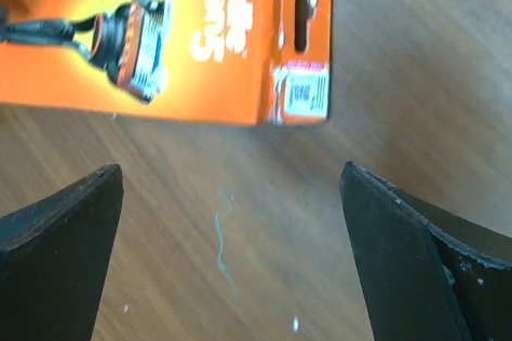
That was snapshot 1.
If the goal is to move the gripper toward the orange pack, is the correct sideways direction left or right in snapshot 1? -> left
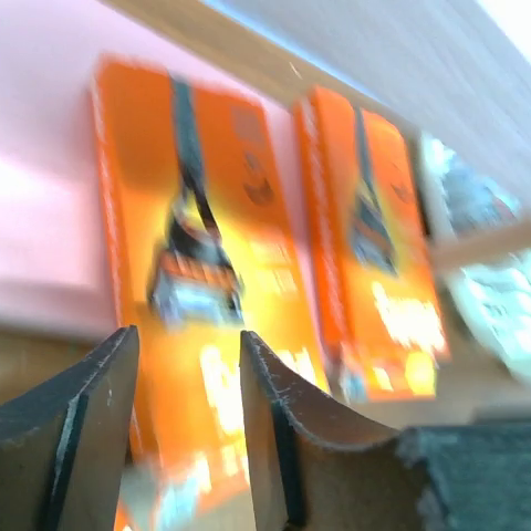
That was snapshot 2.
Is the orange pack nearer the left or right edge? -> right
